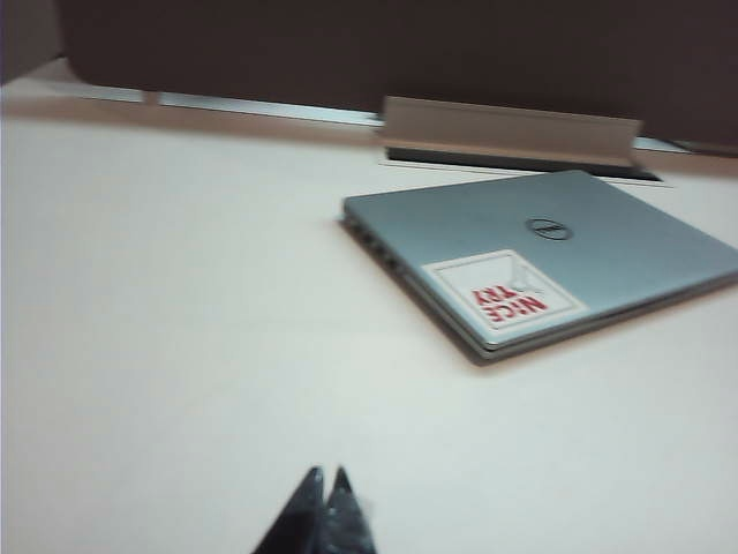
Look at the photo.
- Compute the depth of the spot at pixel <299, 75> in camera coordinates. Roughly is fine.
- ~705 mm
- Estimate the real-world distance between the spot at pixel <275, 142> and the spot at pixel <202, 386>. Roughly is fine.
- ~423 mm
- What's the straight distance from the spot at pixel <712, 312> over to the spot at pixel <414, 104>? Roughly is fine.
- ~441 mm
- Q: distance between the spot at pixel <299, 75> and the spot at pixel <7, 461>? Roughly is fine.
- ~585 mm
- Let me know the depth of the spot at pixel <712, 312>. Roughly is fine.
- ~435 mm
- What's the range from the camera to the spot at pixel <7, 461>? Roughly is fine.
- ~247 mm
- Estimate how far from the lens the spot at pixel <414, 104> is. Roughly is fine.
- ~707 mm
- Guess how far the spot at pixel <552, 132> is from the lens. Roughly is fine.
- ~742 mm
